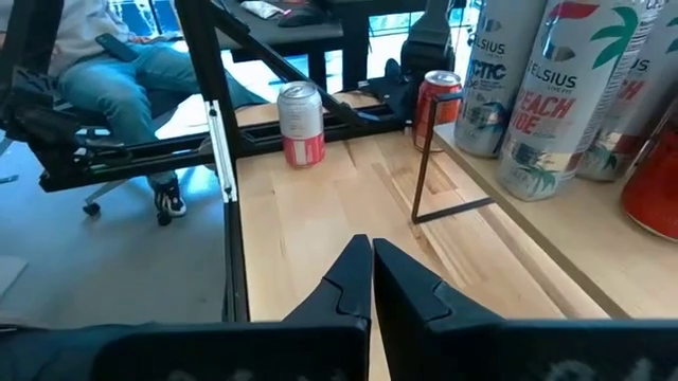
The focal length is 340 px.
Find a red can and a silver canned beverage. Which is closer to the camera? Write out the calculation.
Red can: pixel (441, 83), depth ≈ 51.3 cm
Silver canned beverage: pixel (587, 28), depth ≈ 19.1 cm
Comparison: 19.1 < 51.3
Closer to the camera: silver canned beverage
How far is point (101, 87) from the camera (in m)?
1.236
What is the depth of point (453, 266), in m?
0.405
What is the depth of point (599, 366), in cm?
3.7
